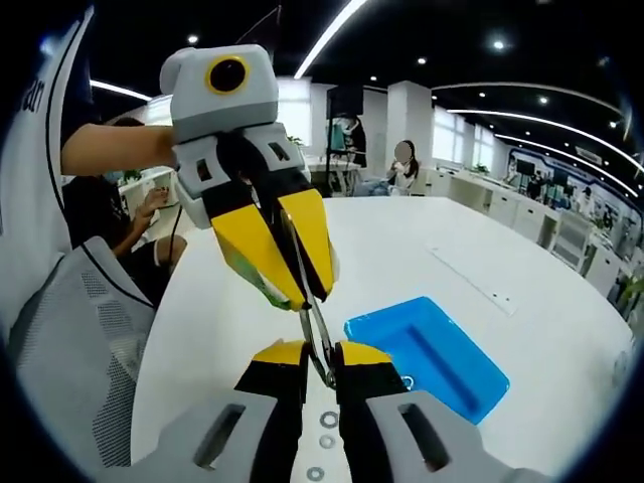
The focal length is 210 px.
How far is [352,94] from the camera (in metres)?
1.54

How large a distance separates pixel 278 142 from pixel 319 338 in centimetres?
22.6

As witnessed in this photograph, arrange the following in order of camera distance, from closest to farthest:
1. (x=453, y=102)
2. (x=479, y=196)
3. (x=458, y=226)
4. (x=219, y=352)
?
(x=219, y=352) → (x=458, y=226) → (x=479, y=196) → (x=453, y=102)

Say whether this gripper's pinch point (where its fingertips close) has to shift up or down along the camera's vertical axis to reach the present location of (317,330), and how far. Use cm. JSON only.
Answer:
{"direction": "down", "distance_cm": 4.9}

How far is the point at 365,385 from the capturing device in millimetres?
66

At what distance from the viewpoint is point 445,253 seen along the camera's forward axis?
0.46 meters

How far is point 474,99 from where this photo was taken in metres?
2.91

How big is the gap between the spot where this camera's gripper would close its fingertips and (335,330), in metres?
0.15

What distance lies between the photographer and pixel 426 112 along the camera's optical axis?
11.105 ft

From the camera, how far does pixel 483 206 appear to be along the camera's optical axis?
250.1cm

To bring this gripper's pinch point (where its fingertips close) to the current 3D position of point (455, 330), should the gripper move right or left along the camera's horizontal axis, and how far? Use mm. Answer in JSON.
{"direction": "right", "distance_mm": 146}

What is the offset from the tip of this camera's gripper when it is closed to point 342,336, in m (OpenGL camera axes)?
(0.019, -0.054, -0.131)

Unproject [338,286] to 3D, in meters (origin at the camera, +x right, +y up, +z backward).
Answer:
(0.024, -0.067, -0.352)

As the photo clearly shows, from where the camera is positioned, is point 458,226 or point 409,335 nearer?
point 409,335

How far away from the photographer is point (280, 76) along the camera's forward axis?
328.6cm

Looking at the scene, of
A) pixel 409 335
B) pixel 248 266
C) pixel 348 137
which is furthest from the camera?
pixel 348 137

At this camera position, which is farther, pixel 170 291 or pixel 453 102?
pixel 453 102

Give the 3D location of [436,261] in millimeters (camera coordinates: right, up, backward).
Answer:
(250, -33, -430)

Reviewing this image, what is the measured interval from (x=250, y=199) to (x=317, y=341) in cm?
21.2

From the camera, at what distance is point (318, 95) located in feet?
11.96

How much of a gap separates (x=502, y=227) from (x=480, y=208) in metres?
2.48

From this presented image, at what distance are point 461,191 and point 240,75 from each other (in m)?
3.24

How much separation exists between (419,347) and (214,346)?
0.853ft

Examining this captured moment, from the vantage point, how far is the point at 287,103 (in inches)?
141.12

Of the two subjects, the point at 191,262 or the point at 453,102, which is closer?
the point at 191,262

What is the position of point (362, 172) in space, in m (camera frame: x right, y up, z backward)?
(0.448, 0.866, -2.362)

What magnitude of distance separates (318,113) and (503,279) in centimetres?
450.5
